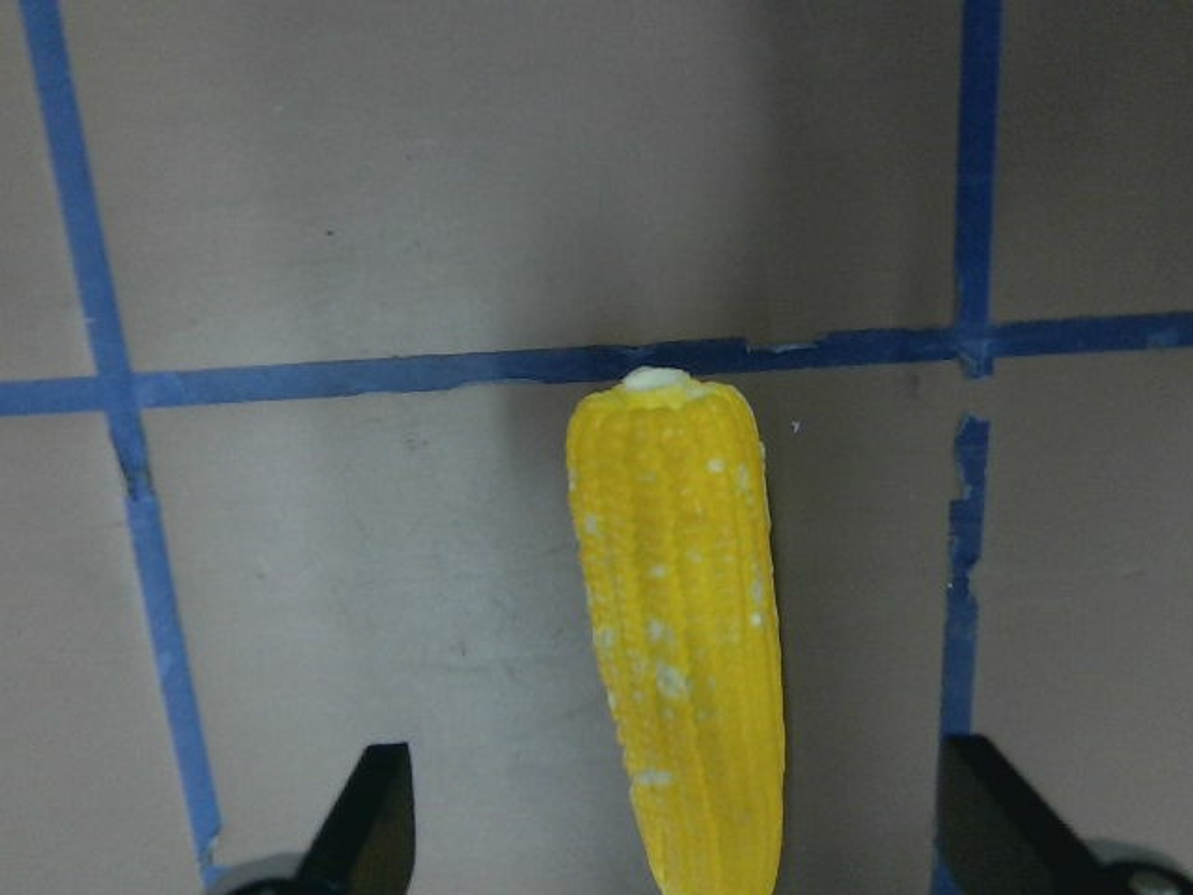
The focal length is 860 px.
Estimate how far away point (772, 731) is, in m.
0.23
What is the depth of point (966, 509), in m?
0.25
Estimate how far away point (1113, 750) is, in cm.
27.4
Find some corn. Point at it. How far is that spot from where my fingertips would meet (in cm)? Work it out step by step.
Where the fingertips would meet: at (668, 761), depth ≈ 16.0 cm
Corn: at (664, 452), depth ≈ 20.0 cm
Forward = object depth - fingertip depth = 20.0 - 16.0 = 4.0 cm
Right of the fingertips ≈ 0.2 cm
Down from the fingertips ≈ -5.7 cm
Distance = √(forward² + right² + down²) = √(4.0² + 0.2² + (-5.7)²) = 7.0 cm
